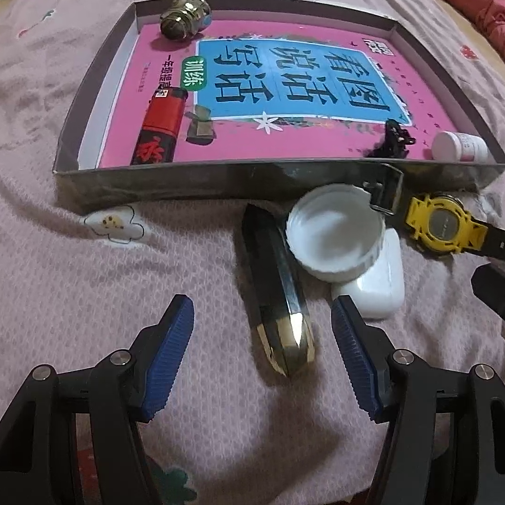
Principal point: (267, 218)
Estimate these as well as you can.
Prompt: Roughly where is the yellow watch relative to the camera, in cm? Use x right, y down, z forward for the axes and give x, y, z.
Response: [11.8, -0.1, 16.5]

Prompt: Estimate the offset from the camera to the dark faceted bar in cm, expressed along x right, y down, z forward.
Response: [0.6, 3.1, 12.8]

